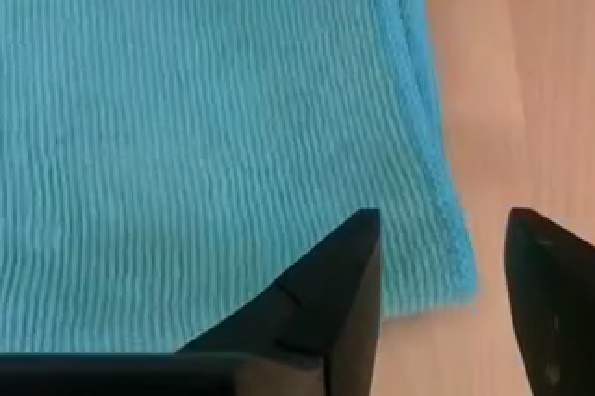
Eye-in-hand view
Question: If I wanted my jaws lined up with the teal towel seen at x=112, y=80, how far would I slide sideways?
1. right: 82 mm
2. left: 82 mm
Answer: 2

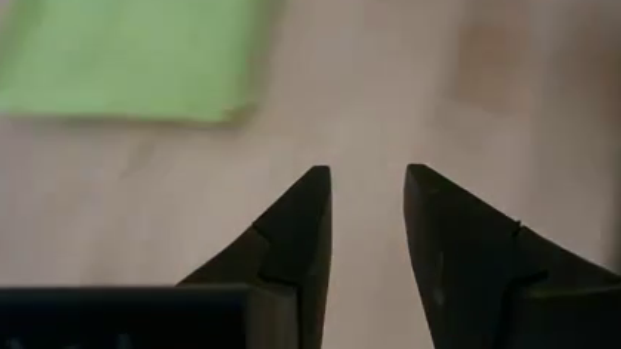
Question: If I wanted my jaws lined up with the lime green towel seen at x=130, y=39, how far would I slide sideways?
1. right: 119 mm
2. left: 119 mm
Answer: 2

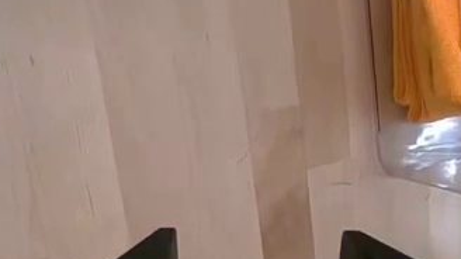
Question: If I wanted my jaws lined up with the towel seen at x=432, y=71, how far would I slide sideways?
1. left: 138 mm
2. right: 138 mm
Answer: 2

